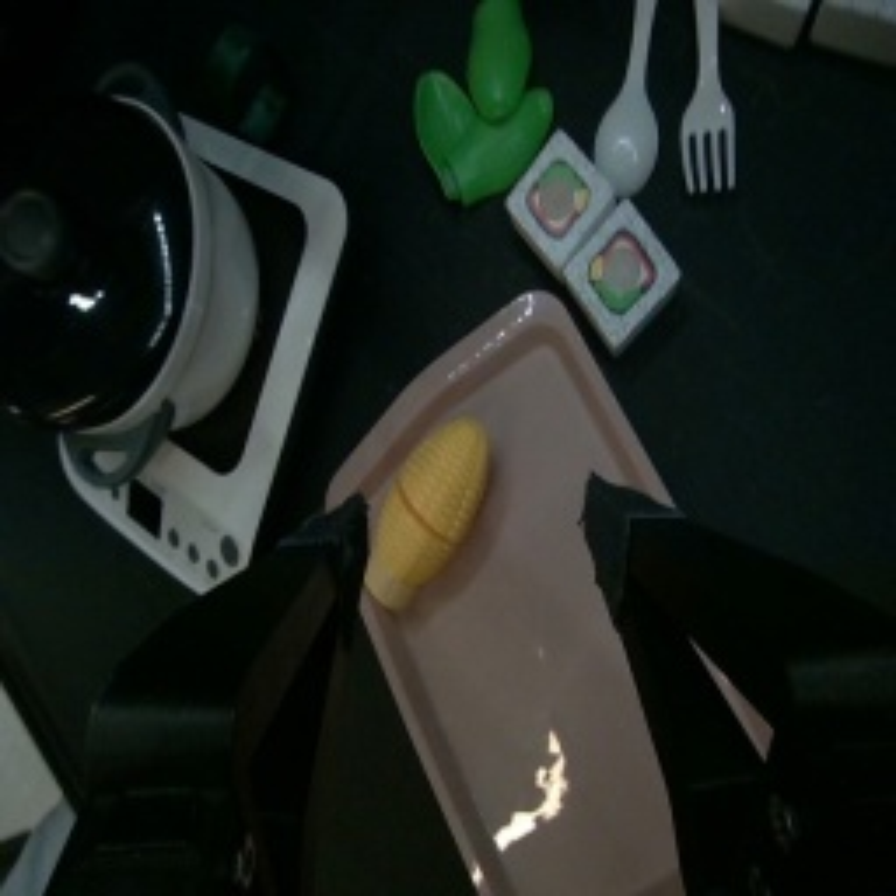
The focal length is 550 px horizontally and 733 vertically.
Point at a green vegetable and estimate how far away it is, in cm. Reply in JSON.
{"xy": [488, 106], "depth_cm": 27.3}
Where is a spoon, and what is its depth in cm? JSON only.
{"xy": [635, 106], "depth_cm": 25.9}
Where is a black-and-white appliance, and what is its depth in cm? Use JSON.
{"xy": [313, 260], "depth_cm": 27.5}
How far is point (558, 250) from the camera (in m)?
0.250
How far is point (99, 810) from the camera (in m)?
0.070
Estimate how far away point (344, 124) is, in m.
0.313
